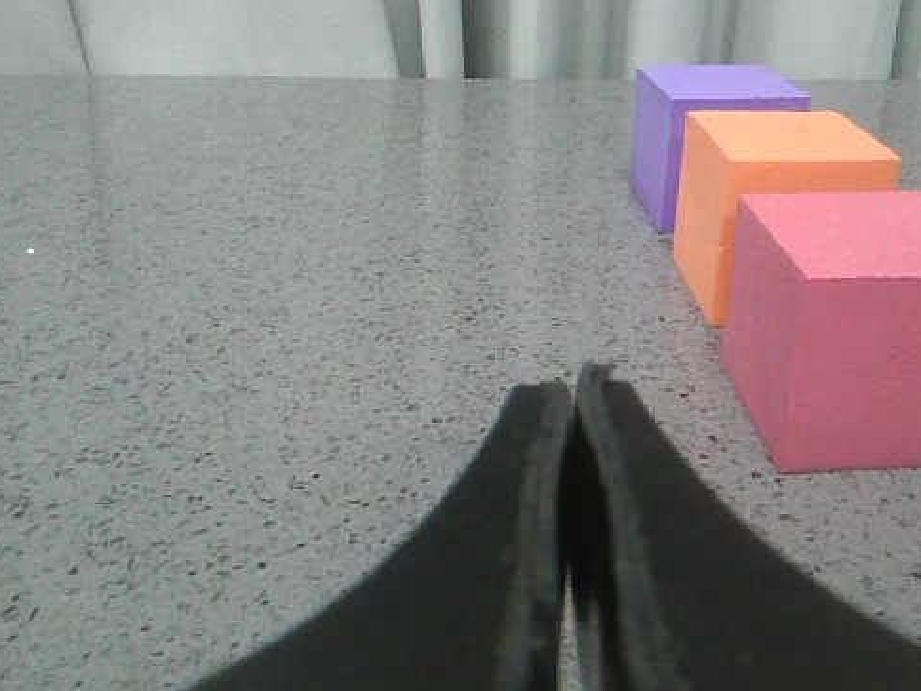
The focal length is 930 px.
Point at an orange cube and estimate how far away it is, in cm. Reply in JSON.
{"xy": [739, 155], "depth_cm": 30.4}
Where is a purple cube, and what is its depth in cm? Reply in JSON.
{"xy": [670, 90], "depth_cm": 38.7}
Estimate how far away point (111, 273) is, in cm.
34.7
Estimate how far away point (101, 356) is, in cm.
29.2
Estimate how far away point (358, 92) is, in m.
0.589
